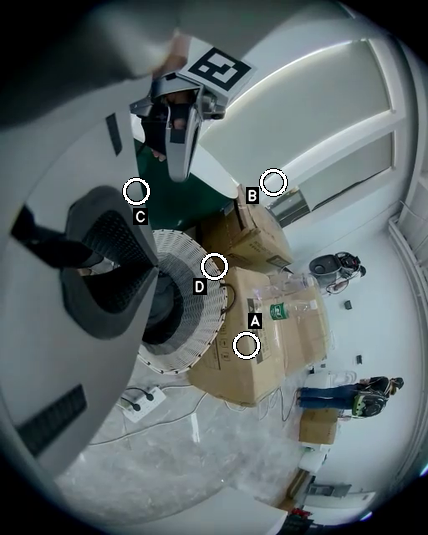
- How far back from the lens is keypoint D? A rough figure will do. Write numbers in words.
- Twenty inches.
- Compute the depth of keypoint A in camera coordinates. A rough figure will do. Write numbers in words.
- Fifteen inches.
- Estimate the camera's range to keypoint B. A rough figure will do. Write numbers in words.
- Forty-two inches.
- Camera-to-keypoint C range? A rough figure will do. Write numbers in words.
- Two inches.
